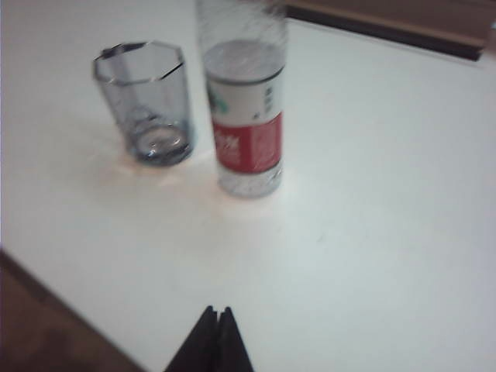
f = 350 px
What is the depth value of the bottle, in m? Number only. 0.257
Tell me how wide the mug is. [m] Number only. 0.070
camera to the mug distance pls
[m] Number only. 0.306
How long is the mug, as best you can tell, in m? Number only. 0.116
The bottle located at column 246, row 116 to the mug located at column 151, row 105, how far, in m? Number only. 0.098
